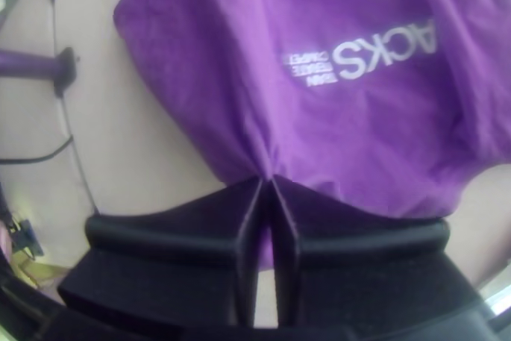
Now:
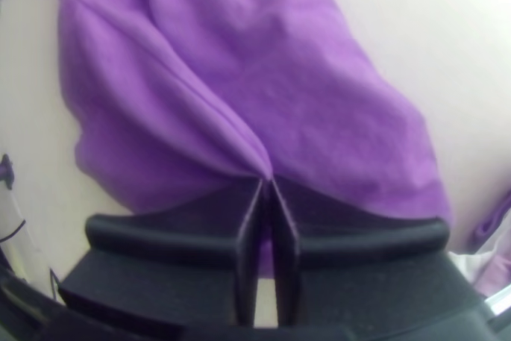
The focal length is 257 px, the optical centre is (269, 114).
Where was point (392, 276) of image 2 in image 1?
on the gripper
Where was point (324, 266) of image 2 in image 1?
on the gripper
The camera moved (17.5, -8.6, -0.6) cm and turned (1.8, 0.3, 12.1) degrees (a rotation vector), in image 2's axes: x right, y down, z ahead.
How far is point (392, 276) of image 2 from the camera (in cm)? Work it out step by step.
Same point in image 1: it moves with the camera, so can't triangulate
Depth by eye ≈ 3.3 cm
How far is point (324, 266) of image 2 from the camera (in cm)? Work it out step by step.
Same point in image 1: it moves with the camera, so can't triangulate
Depth by eye ≈ 3.7 cm
